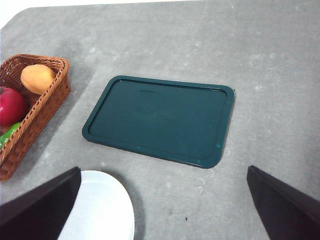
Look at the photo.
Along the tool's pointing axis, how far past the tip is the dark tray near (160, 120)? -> 28.3 cm
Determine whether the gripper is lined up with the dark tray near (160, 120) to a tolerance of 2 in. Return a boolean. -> false
